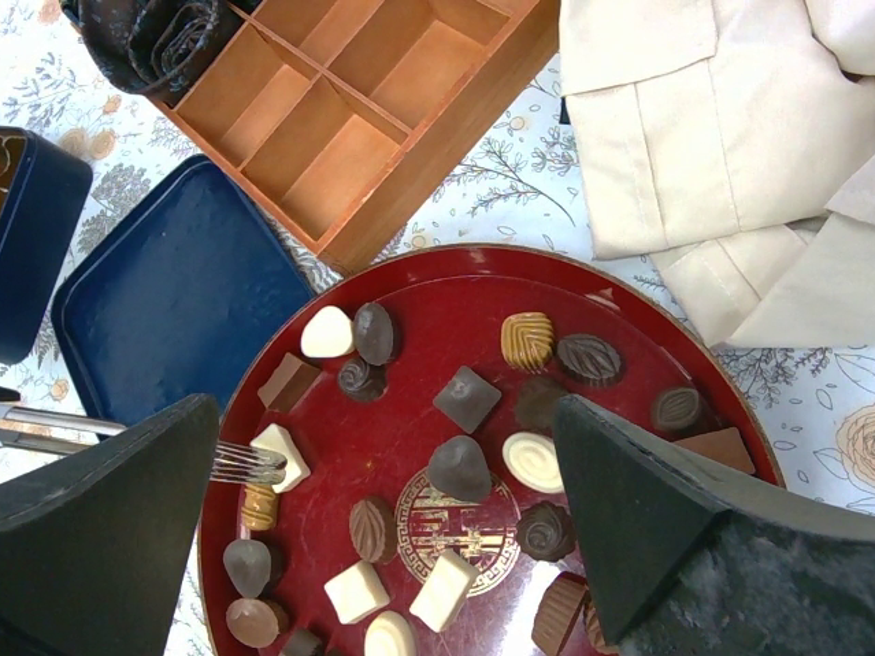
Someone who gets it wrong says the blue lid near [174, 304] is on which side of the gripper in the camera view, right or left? right
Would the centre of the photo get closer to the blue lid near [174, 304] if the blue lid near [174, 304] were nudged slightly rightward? yes
